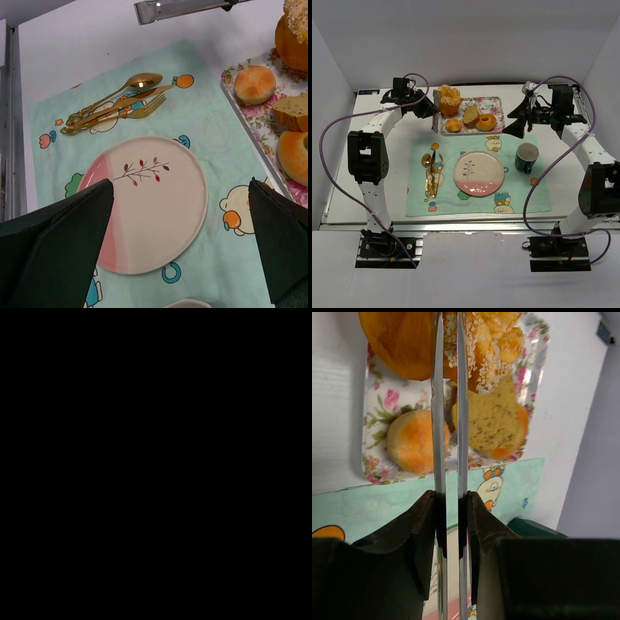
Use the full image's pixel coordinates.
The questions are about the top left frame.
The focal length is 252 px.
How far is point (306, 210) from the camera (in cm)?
9.9
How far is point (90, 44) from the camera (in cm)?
56.6
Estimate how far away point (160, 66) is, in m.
0.492
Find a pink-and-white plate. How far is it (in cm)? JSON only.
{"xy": [149, 202], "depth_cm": 37.3}
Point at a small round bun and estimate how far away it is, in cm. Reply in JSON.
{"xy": [254, 85], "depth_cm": 38.9}
